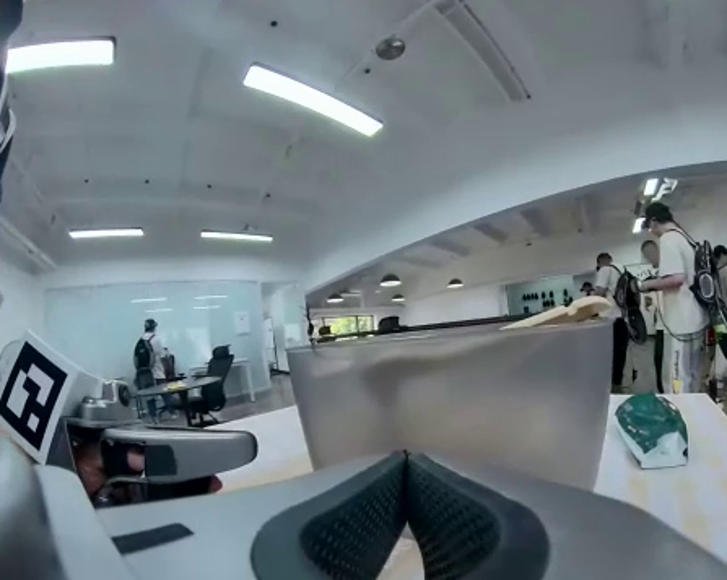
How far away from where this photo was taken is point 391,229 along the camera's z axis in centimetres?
433.3

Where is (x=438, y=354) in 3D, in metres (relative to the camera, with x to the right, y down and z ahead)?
(0.060, 0.052, 0.186)

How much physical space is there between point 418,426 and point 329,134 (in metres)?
4.40

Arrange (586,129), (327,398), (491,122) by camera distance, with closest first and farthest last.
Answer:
(327,398) < (586,129) < (491,122)

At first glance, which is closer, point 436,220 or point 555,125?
point 555,125

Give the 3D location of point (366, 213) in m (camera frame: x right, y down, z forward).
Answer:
(0.043, -1.495, 4.802)

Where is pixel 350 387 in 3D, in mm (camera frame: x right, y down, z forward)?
(-15, 97, 235)

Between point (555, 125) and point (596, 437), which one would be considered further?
point (555, 125)

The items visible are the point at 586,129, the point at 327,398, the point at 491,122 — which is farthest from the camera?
the point at 491,122

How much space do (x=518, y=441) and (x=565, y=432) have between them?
0.127 feet

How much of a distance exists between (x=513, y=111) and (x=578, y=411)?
12.711ft

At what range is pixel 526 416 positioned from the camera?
0.476 ft

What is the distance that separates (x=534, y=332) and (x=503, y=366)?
0.114ft

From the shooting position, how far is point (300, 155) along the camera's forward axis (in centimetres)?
411.0

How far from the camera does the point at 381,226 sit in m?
4.52

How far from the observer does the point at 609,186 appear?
1.86 metres

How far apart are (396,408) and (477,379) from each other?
0.08 meters

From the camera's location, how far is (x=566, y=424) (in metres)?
0.13

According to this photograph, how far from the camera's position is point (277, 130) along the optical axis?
3592 millimetres

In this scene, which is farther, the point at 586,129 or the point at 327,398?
the point at 586,129

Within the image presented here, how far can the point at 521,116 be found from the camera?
8.158ft

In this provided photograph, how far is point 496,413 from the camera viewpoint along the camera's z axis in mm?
157

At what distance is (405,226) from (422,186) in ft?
2.32
